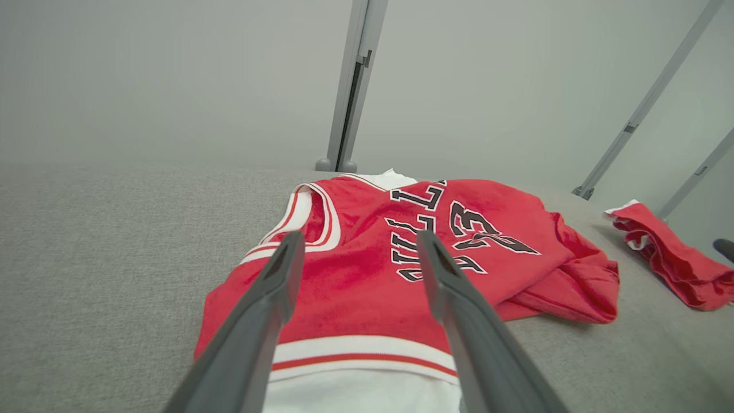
<question>dist the spot at pixel (572, 274) to the spot at pixel (674, 78) (m)? Digits only.</question>
<answer>1.144</answer>
<question>Distance of the spot at pixel (599, 46) from the lens (m)? Digits only.</question>
<answer>0.735</answer>
<question>Which one is more in the foreground, the spot at pixel (406, 114) or the spot at pixel (88, 170)?</question>
<answer>spot at pixel (88, 170)</answer>
<question>How far does the spot at pixel (466, 129) lie from the point of view of this shot (m)? Digits only.</question>
<answer>0.783</answer>
<question>Report the depth value at the spot at pixel (572, 274). I need it in m. Digits only.</question>
<answer>0.259</answer>
<question>the spot at pixel (580, 295) or the spot at pixel (674, 78) nearer to camera</question>
<answer>spot at pixel (580, 295)</answer>
